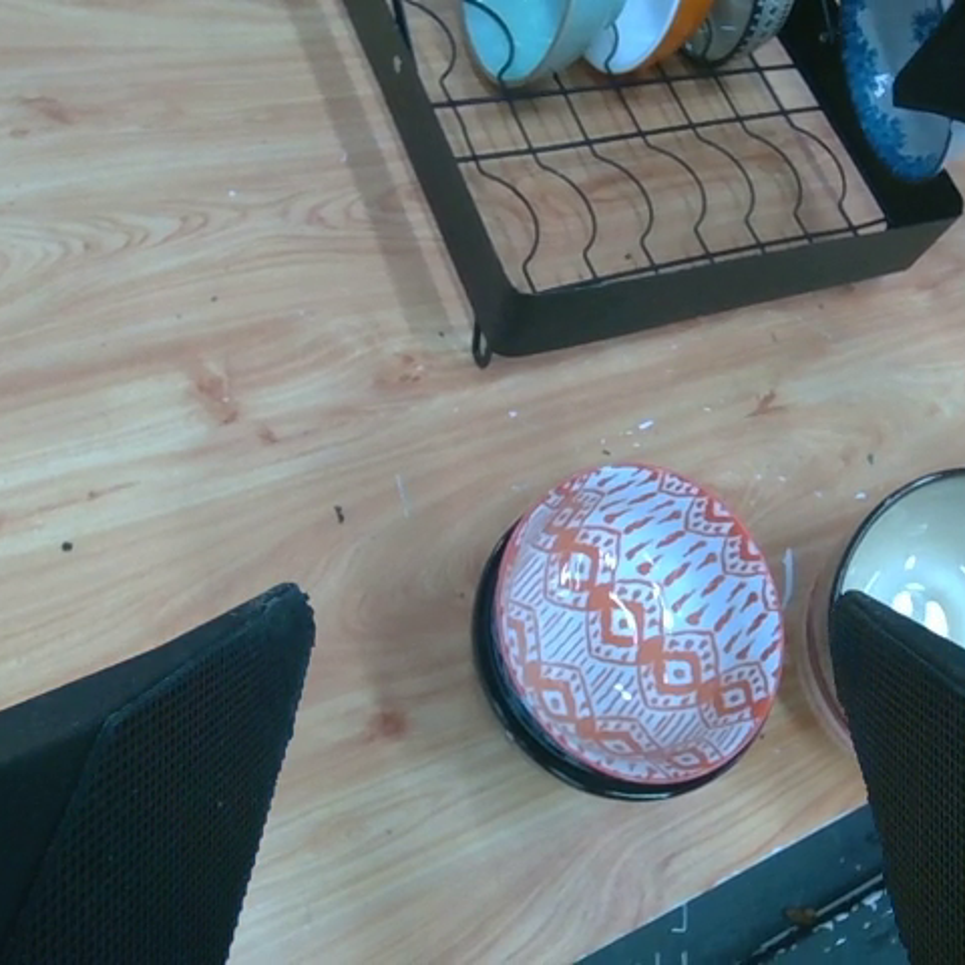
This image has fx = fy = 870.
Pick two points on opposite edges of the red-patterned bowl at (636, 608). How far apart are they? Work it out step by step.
True span ≈ 11.7 cm
Edge pixels: (638, 467), (638, 785)
Apparent span = 785 - 467 = 318 px
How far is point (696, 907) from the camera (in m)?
0.369
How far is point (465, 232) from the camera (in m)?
0.406
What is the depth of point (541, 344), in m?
0.422
